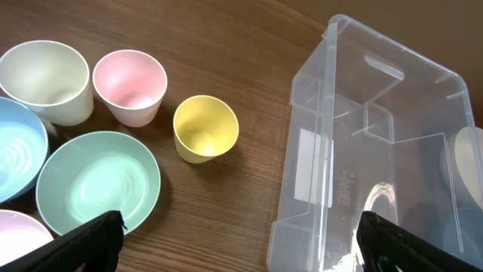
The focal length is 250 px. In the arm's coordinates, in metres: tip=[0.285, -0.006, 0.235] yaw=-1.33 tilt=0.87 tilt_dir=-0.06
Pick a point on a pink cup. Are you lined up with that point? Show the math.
Pink cup: at (130, 78)
Spot straight below the gripper: (177, 227)
Error right in the image ≈ -0.082 m
Error up in the image ≈ 0.182 m
Image right, in the arm's axes = (cos(yaw), sin(yaw)) = (cos(-1.33), sin(-1.33)) = (0.238, -0.971)
Image up, in the arm's axes = (-sin(yaw), cos(yaw)) = (0.971, 0.238)
Move = error right × image right + error up × image up = -0.082 × (0.238, -0.971) + 0.182 × (0.971, 0.238) = (0.157, 0.123) m
New position = tip + move = (0.285, -0.006) + (0.157, 0.123) = (0.442, 0.117) m
Distance to move = √(0.157² + 0.123²) = 0.199 m
Lined up (within 0.02 m)? 0.199 ≥ 0.02, so no
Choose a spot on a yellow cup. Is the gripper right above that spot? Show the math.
Yellow cup: at (205, 122)
Spot straight below the gripper: (177, 227)
Error right in the image ≈ 0.023 m
Error up in the image ≈ 0.140 m
Image right, in the arm's axes = (cos(yaw), sin(yaw)) = (cos(-1.33), sin(-1.33)) = (0.238, -0.971)
Image up, in the arm's axes = (-sin(yaw), cos(yaw)) = (0.971, 0.238)
Move = error right × image right + error up × image up = 0.023 × (0.238, -0.971) + 0.140 × (0.971, 0.238) = (0.141, 0.011) m
New position = tip + move = (0.285, -0.006) + (0.141, 0.011) = (0.426, 0.005) m
Distance to move = √(0.141² + 0.011²) = 0.141 m
Lined up (within 0.02 m)? 0.141 ≥ 0.02, so no
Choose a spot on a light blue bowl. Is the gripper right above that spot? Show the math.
Light blue bowl: at (24, 143)
Spot straight below the gripper: (177, 227)
Error right in the image ≈ -0.187 m
Error up in the image ≈ 0.091 m
Image right, in the arm's axes = (cos(yaw), sin(yaw)) = (cos(-1.33), sin(-1.33)) = (0.238, -0.971)
Image up, in the arm's axes = (-sin(yaw), cos(yaw)) = (0.971, 0.238)
Move = error right × image right + error up × image up = -0.187 × (0.238, -0.971) + 0.091 × (0.971, 0.238) = (0.044, 0.203) m
New position = tip + move = (0.285, -0.006) + (0.044, 0.203) = (0.329, 0.197) m
Distance to move = √(0.044² + 0.203²) = 0.208 m
Lined up (within 0.02 m)? 0.208 ≥ 0.02, so no
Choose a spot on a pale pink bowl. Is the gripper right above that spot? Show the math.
Pale pink bowl: at (26, 235)
Spot straight below the gripper: (177, 227)
Error right in the image ≈ -0.156 m
Error up in the image ≈ -0.010 m
Image right, in the arm's axes = (cos(yaw), sin(yaw)) = (cos(-1.33), sin(-1.33)) = (0.238, -0.971)
Image up, in the arm's axes = (-sin(yaw), cos(yaw)) = (0.971, 0.238)
Move = error right × image right + error up × image up = -0.156 × (0.238, -0.971) + (-0.010) × (0.971, 0.238) = (-0.047, 0.149) m
New position = tip + move = (0.285, -0.006) + (-0.047, 0.149) = (0.238, 0.143) m
Distance to move = √((-0.047)² + 0.149²) = 0.156 m
Lined up (within 0.02 m)? 0.156 ≥ 0.02, so no
